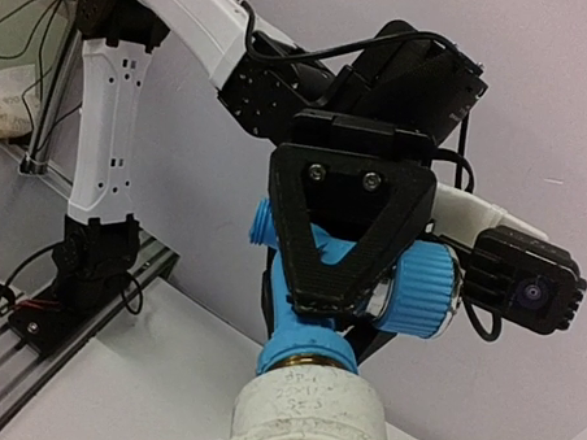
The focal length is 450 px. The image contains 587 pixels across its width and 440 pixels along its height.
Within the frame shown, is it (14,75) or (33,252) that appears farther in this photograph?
(14,75)

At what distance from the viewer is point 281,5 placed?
532 mm

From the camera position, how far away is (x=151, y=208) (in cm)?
68.5

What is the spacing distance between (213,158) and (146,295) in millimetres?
226

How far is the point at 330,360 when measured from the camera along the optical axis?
0.111 m

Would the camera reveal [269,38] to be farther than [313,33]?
No

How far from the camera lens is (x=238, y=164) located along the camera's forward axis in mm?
623

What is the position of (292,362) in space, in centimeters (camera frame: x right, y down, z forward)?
(0.0, 3.7, 11.1)

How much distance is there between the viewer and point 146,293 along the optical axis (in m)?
0.640

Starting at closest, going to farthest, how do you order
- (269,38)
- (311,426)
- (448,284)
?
1. (311,426)
2. (448,284)
3. (269,38)

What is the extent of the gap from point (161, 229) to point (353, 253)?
0.598 m

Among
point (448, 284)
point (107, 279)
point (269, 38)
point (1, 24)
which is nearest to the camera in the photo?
point (448, 284)

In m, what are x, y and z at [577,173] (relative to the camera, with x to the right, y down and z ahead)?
(0.367, -0.066, 0.499)

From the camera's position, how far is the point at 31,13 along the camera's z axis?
661mm

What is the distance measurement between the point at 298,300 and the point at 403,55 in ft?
0.592

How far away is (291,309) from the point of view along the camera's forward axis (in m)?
0.131

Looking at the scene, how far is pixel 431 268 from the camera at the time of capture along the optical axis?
155 millimetres

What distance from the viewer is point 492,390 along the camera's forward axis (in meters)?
0.629

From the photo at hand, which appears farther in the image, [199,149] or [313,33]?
[199,149]

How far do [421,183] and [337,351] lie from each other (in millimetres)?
83

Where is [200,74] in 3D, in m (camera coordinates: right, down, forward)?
(-0.129, -0.203, 0.592)

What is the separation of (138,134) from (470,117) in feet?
1.551

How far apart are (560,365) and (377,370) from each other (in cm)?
29.7
